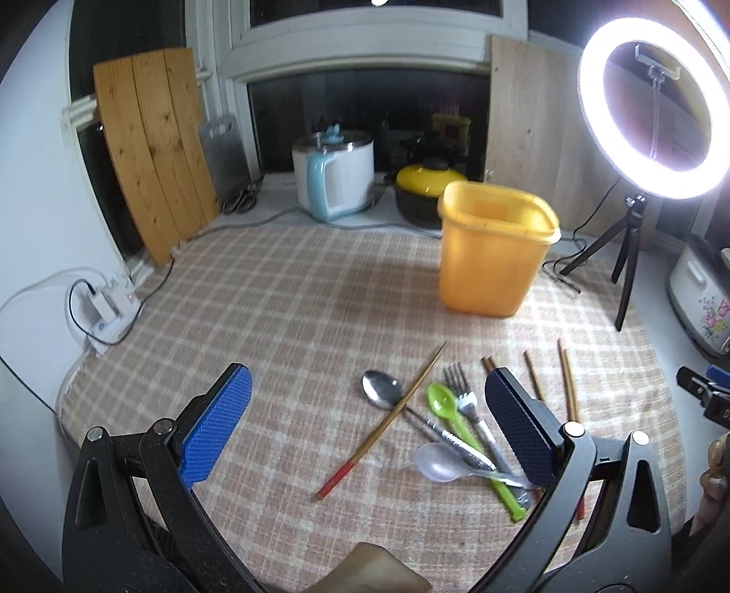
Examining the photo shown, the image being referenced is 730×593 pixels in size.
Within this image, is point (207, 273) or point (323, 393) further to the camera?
point (207, 273)

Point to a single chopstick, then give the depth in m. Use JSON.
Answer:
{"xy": [387, 419], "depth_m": 0.252}

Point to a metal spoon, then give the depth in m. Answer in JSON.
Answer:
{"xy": [382, 388], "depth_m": 0.274}

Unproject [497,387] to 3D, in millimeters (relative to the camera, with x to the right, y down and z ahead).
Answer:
(49, 37, 92)

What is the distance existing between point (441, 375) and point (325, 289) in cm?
20.1

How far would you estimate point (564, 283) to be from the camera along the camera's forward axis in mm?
392

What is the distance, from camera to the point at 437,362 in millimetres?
305

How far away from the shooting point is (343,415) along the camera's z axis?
0.261m

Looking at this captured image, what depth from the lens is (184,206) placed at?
503mm

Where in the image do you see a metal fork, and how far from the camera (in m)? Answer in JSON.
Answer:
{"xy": [460, 388], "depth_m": 0.275}

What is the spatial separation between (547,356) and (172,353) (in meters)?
0.496

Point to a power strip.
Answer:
(109, 310)

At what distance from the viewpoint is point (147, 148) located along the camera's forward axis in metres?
0.364

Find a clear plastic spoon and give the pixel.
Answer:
[437, 463]

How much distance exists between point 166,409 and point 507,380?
349 millimetres

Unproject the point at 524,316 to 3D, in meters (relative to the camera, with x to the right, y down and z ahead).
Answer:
(0.221, 0.038, 0.347)

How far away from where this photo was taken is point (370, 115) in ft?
1.939

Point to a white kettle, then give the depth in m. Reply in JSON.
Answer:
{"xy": [333, 177], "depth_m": 0.493}

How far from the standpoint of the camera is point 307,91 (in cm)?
56.7

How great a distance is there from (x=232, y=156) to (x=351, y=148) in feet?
1.216

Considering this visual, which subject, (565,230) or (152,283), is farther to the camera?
(565,230)

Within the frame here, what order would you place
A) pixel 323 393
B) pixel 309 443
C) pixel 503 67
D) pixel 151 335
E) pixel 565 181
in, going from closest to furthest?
pixel 309 443 < pixel 323 393 < pixel 151 335 < pixel 503 67 < pixel 565 181

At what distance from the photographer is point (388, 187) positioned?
0.674 meters
